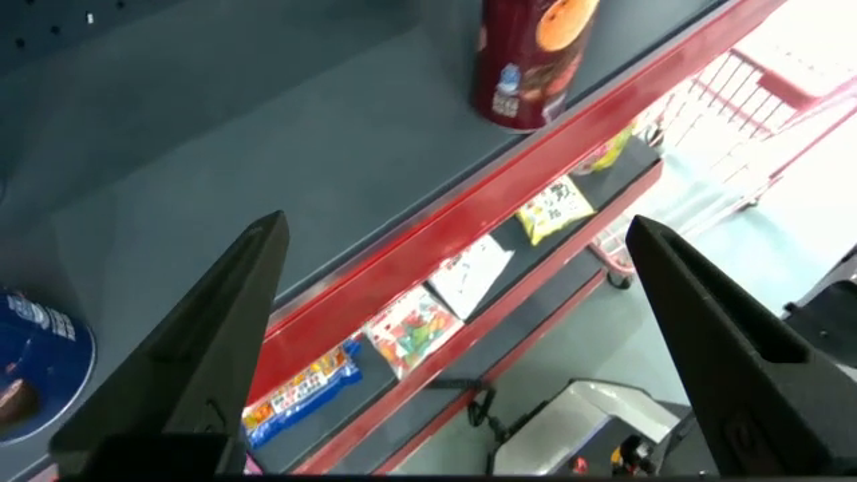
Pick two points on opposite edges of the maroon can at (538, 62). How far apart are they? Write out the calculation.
True size ≈ 6.0 cm
Edge pixels: (478, 56), (575, 67)
Apparent size = √((575 − 478)² + (67 − 56)²) = 98 px
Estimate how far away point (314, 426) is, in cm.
58.9
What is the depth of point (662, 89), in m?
0.358
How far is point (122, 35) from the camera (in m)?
0.347
